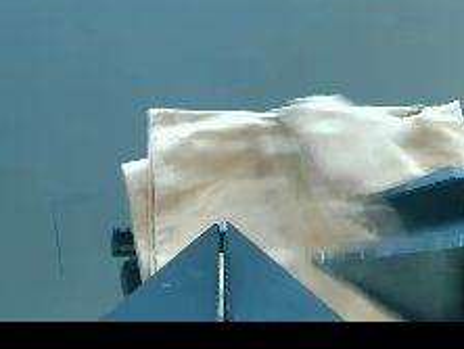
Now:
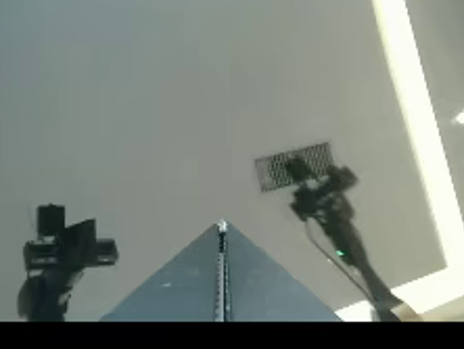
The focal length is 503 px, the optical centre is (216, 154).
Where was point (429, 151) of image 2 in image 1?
out of view
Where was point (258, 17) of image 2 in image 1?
[390, 15]
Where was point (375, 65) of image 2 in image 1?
out of view
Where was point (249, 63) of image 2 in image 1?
[377, 63]
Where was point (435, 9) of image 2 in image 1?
out of view
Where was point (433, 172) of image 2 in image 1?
out of view
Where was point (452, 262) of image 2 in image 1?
out of view
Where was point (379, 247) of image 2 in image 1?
out of view
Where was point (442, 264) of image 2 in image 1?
out of view
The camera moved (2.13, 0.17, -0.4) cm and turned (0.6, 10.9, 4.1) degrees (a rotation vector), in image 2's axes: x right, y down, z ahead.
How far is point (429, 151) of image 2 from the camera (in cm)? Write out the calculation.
Same point in image 1: out of view, so can't triangulate
Depth by eye: about 56.4 cm
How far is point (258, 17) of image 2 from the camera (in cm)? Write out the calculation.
Same point in image 1: (390, 15)
Lens distortion: small
With the camera's turn undone = (390, 15) rotated by (-0.6, -10.9, -4.1) degrees = (279, 18)
Parallax in x = 279 - 258 = 21 px
Pixels from centre = 279 - 216 = 63 px
Depth = (focal length * move right - pixels from centre * move ahead) / parallax = (503 * 2.13 - 63 * (-0.4)) / 21 = (1071.39 - (-25.2)) / 21 = 1096.59 / 21 = 52.2 cm
